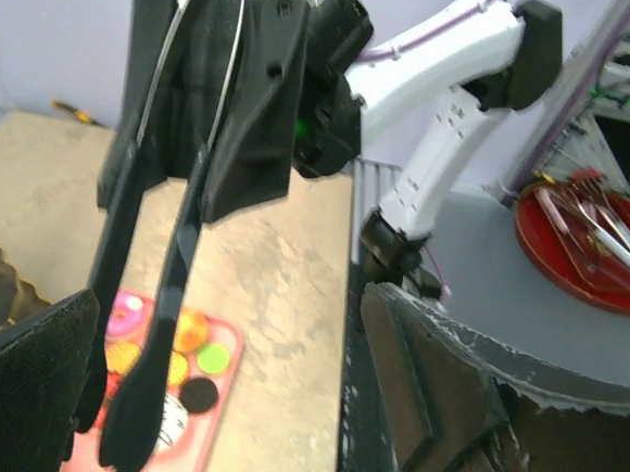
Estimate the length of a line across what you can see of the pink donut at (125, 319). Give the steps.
Real size ≈ 5.7 cm
Edge pixels: (120, 336), (132, 296)
Apparent size = √((132 - 120)² + (336 - 296)²) = 42 px
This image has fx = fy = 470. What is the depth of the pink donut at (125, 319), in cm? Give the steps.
Depth = focal length · real size / apparent size = 470 · 5.7 / 42 = 63.8 cm
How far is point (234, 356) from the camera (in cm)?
62.5
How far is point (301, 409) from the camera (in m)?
0.587
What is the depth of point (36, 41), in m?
0.875
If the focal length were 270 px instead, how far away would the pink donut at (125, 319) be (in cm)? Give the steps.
Depth = focal length · real size / apparent size = 270 · 5.7 / 42 = 36.6 cm
